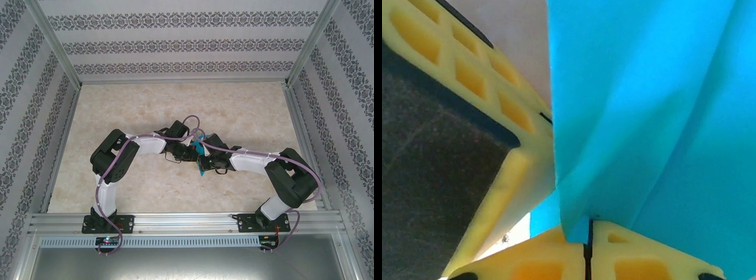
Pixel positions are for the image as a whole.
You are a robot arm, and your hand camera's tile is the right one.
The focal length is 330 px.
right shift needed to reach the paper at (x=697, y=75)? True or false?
true
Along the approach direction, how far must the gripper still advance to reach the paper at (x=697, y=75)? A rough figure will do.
1 cm in the pointing direction.
